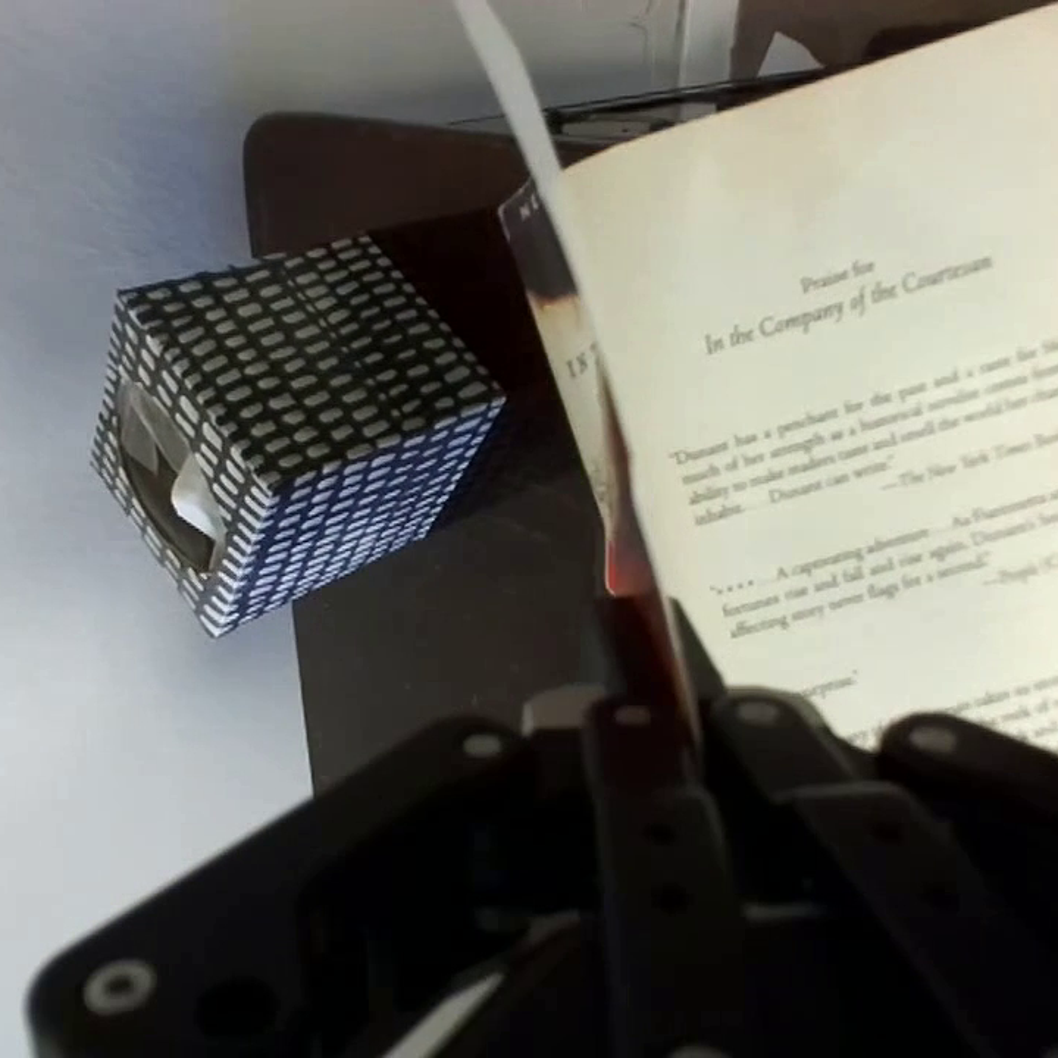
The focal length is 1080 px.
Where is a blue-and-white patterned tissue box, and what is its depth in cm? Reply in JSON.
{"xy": [299, 413], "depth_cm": 42.8}
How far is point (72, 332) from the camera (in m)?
0.788
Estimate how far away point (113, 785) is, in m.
0.981
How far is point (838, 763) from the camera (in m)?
0.117
